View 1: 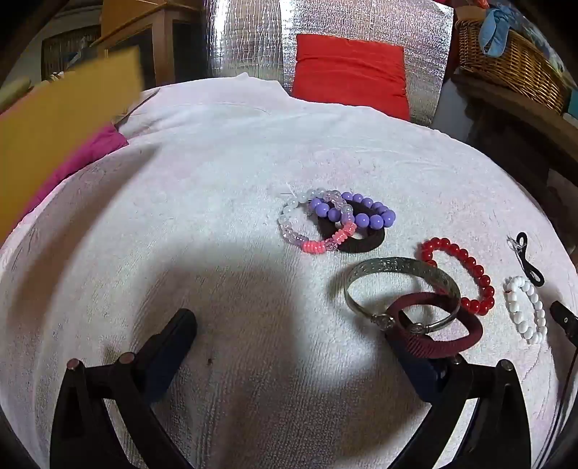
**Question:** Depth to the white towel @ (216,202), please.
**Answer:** 6.7 in

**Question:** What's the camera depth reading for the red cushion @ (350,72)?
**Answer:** 21.2 in

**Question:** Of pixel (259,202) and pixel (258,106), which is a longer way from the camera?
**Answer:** Pixel (258,106)

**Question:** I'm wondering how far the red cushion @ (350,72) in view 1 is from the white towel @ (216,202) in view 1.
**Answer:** 27.7 in

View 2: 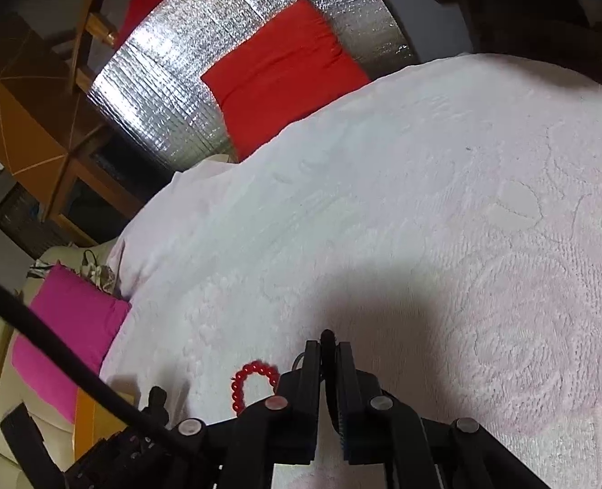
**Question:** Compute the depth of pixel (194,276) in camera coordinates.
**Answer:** 15.5 in

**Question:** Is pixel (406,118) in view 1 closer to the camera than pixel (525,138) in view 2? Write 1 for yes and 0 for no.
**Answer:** 0

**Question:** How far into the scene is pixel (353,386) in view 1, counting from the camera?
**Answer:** 3.2 in

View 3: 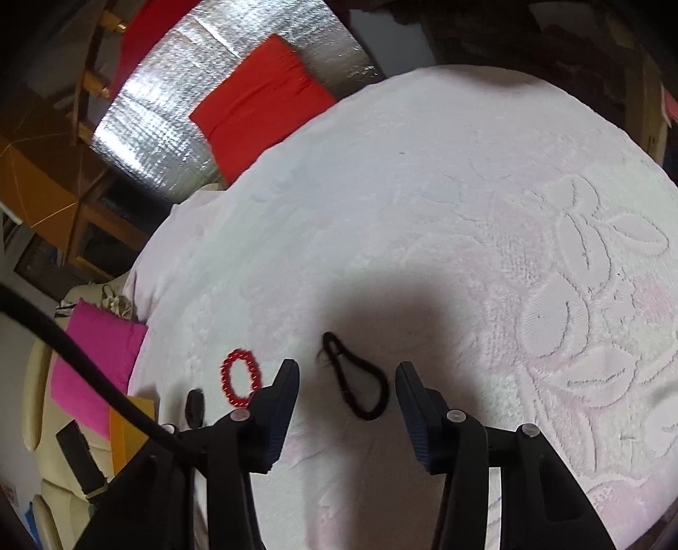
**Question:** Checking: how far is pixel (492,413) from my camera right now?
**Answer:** 4.6 in

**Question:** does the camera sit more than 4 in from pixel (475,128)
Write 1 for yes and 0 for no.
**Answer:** 1

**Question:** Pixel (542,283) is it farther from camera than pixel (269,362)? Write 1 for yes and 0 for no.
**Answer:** 0

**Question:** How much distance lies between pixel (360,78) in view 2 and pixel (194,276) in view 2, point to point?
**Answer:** 23.5 in

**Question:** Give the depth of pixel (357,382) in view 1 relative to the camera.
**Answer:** 3.3 in

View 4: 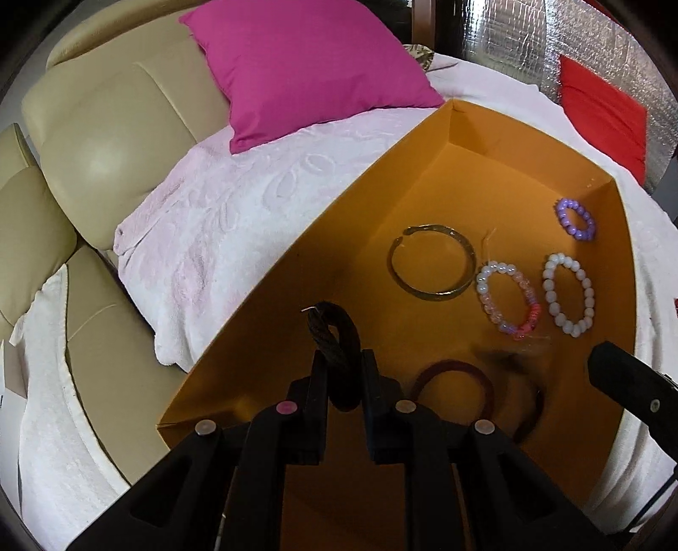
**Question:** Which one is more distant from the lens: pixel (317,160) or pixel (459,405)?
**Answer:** Pixel (317,160)

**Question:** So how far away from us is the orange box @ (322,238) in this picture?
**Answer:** 5.6 in

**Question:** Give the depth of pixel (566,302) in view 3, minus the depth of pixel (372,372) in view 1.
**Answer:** 1.1 in

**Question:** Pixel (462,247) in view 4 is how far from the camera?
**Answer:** 6.9 in

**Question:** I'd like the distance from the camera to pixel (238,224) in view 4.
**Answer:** 8.9 in

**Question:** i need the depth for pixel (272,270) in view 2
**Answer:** 11.0 in

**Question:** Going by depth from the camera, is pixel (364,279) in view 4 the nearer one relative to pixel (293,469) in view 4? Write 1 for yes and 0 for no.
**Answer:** 0

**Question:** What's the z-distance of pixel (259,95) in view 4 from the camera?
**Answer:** 10.2 in

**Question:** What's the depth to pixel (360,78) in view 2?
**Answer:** 23.7 in

